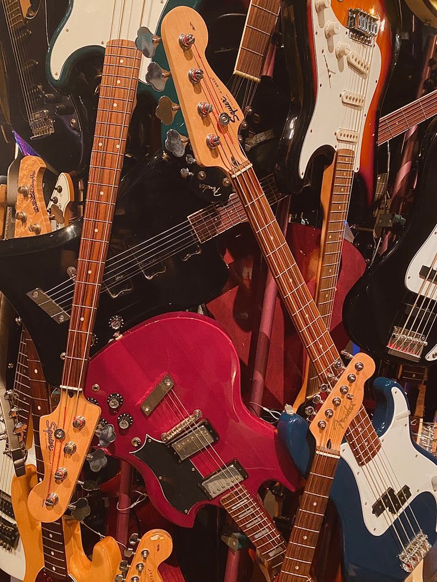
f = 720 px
The distance between the lens and the guitar body seen at (169,408) is 114.9 cm.
The estimated depth of the guitar headstock seen at (202,94) from the camera is 101.2 cm.
The estimated distance from the guitar body seen at (169,408) to the guitar headstock seen at (202,94) is 48.9 cm.
